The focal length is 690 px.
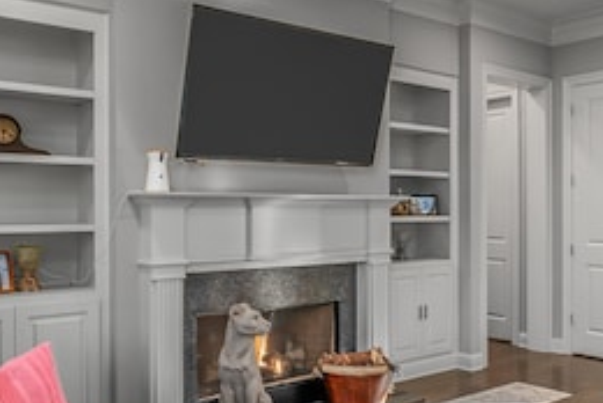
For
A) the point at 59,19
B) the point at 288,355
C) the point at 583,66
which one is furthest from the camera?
the point at 583,66

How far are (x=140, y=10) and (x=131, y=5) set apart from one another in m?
0.05

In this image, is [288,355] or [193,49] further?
[288,355]

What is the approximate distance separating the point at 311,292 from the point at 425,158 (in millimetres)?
1602

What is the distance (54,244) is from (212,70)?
1.23 m

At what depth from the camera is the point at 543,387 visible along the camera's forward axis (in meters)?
4.44

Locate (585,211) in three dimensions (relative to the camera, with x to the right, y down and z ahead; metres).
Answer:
(2.31, 0.08, 5.39)

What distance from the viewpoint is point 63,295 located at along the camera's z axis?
3.45 metres

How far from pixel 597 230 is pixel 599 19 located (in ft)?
5.43

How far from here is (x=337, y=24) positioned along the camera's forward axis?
4323mm

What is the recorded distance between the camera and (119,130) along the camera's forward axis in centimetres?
354

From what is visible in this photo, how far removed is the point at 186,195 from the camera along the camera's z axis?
357cm

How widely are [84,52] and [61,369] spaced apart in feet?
5.26

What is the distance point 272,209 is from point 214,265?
1.57ft

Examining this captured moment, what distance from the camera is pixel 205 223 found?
147 inches

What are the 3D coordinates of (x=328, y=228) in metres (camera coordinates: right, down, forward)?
(0.18, 0.17, 4.23)

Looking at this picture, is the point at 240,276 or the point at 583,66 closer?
the point at 240,276

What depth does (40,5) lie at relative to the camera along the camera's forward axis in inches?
136

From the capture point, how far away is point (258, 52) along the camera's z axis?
3.85 meters

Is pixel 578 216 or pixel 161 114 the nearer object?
pixel 161 114

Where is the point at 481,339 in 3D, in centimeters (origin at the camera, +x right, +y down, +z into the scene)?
(135, 103, 503)

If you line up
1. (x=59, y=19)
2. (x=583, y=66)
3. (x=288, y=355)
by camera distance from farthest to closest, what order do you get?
(x=583, y=66) > (x=288, y=355) > (x=59, y=19)

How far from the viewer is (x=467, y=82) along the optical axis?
16.6ft
